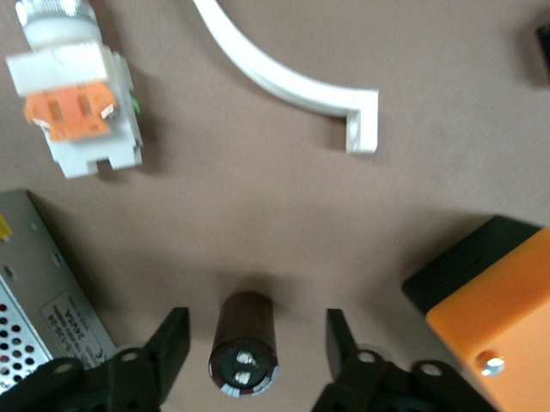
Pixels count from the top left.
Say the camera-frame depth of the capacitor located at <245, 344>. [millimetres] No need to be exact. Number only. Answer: 133
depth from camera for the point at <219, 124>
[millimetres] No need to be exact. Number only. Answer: 160
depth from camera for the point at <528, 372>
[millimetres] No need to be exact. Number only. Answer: 120
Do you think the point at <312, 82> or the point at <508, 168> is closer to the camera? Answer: point at <312, 82>
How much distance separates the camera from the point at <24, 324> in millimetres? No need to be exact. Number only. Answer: 136
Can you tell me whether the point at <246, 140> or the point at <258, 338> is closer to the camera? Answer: point at <258, 338>
